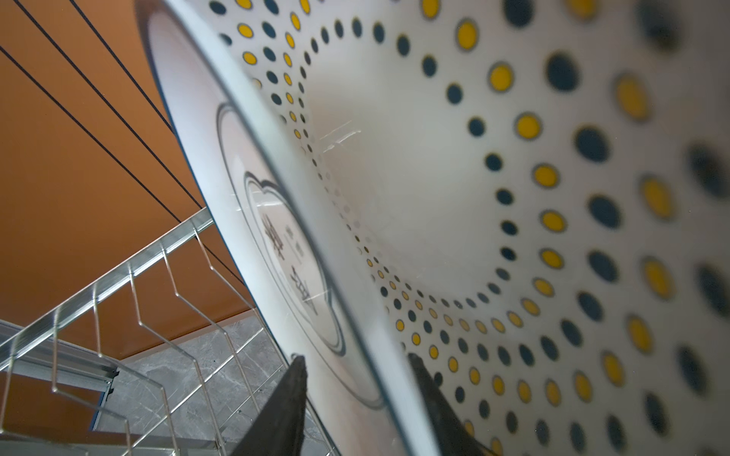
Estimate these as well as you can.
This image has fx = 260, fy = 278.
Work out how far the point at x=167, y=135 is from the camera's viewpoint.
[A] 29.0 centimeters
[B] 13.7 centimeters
A
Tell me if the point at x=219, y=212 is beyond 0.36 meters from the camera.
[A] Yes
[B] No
B
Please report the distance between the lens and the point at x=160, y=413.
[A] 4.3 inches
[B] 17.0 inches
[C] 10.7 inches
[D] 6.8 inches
B
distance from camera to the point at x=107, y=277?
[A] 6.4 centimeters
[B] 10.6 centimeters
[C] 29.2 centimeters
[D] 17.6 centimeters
D
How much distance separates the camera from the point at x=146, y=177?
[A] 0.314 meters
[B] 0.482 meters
A
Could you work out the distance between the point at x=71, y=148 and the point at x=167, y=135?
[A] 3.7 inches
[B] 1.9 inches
A
